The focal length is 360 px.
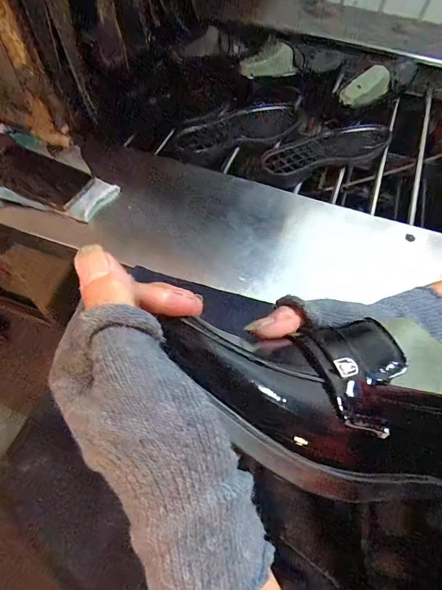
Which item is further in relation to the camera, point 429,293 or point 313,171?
point 313,171

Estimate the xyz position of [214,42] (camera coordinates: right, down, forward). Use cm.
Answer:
(-1.3, -52.2, 74.7)

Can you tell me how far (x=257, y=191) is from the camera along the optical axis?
0.56 m

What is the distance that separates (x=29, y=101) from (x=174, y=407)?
2.007ft

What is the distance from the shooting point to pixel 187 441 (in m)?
0.14

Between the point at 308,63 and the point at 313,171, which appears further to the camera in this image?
the point at 308,63

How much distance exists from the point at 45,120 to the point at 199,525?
631mm

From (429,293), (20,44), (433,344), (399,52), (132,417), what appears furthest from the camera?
(399,52)

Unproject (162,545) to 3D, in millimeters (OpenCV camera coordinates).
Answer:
(-22, 95, 137)

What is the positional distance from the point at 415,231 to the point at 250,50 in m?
0.49

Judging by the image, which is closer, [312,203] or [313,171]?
[312,203]

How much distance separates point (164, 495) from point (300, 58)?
0.84 metres

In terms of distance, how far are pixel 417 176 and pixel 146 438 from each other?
3.451 feet

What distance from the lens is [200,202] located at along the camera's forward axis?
1.814 ft

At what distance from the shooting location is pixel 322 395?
0.19m

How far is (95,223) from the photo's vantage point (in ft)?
1.68

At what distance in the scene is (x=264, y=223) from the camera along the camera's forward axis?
53.5cm

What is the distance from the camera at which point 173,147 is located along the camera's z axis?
633 mm

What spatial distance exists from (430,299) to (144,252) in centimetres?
35.8

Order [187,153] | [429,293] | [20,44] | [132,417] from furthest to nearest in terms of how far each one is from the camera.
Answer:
[187,153], [20,44], [429,293], [132,417]

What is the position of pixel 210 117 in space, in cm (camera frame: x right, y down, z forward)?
(-2.0, -34.7, 70.9)

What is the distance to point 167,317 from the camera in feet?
0.64

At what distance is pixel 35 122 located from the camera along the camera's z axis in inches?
23.11
